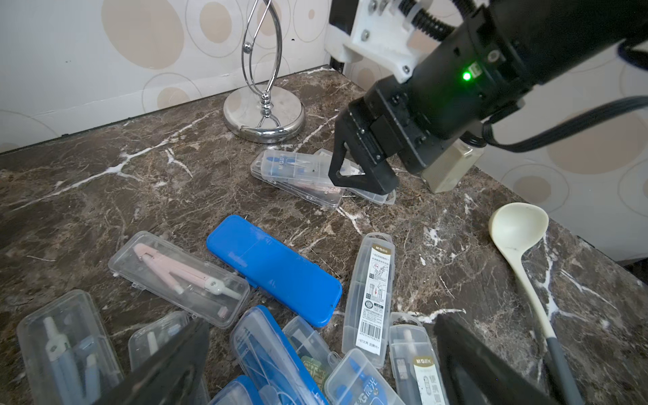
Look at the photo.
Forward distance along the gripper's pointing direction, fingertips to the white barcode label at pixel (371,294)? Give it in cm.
11.3
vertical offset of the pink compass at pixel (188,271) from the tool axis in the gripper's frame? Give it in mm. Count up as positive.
-77
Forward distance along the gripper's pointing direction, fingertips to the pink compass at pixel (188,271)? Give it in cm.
11.5
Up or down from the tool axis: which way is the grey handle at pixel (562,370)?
down
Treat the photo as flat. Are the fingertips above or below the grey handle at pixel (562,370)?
above
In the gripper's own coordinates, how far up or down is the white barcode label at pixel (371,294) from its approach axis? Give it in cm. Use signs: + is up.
-10.5
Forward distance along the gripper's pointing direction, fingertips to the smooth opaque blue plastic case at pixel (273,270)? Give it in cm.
12.4
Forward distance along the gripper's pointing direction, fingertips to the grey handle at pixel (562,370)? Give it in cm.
7.3
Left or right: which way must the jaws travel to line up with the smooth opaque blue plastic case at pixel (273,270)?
left
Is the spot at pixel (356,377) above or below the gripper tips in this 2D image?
below
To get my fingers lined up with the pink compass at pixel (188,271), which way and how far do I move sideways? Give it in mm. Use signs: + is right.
-136
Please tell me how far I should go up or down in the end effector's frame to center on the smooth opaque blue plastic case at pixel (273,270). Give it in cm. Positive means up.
-8.3
